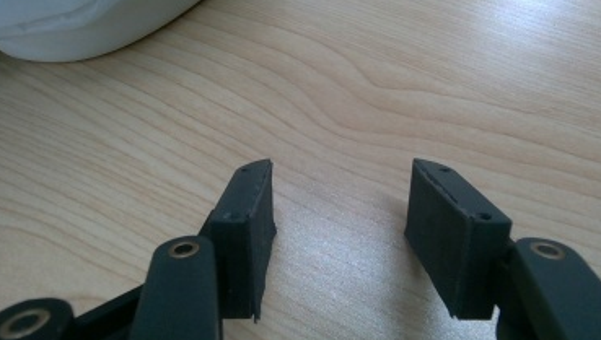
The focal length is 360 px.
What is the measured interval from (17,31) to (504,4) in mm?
201

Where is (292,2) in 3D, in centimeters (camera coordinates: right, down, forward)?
(-0.4, -8.1, 17.1)

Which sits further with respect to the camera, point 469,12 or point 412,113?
point 469,12

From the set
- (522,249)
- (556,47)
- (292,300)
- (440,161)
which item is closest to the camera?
(522,249)

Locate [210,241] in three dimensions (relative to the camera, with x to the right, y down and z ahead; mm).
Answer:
(-17, 14, 69)

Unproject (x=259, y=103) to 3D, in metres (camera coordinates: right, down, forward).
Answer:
(-0.016, -0.026, 0.139)

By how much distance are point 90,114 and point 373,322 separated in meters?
0.127

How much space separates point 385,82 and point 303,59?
1.41 inches

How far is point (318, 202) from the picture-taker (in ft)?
0.379

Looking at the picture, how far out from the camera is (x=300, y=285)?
10.2 centimetres

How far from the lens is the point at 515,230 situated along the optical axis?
10.9 cm

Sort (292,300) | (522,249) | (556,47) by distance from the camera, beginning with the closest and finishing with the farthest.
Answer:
(522,249)
(292,300)
(556,47)

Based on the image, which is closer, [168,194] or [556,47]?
[168,194]

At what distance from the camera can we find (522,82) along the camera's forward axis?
0.460 ft

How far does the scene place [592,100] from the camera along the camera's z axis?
0.134 m

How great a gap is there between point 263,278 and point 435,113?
93 millimetres

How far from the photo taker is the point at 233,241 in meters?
0.070

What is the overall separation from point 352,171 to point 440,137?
0.036m

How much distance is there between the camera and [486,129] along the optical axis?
0.422ft

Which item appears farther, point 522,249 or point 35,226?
point 35,226

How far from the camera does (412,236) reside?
0.103m

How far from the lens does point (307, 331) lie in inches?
3.76

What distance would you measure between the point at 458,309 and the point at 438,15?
14.1cm
